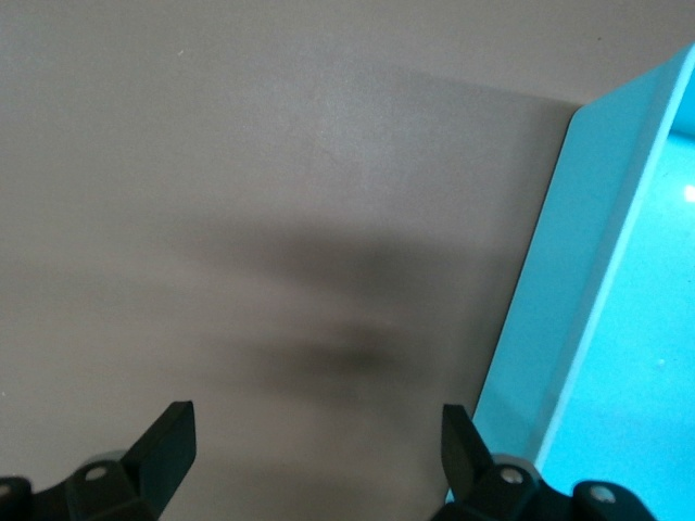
Q1. How far does the spot at pixel x=498, y=480 lie from the point of view of this shot? A rough figure will do.
A1. 10 cm

Q2. depth of the spot at pixel x=580, y=297
A rough figure will do.
A2. 19 cm

Q3. For this photo, is the spot at pixel x=404, y=255 or the spot at pixel x=593, y=312 closer to the camera?
A3. the spot at pixel x=593, y=312

Q4. Tell me how far into the scene the spot at pixel x=402, y=103 sits, measured from the camera. A rough figure will do.
A4. 26 cm

Q5. Please tell me the depth of the spot at pixel x=569, y=55 as seen from the camera. A rough figure will do.
A5. 25 cm

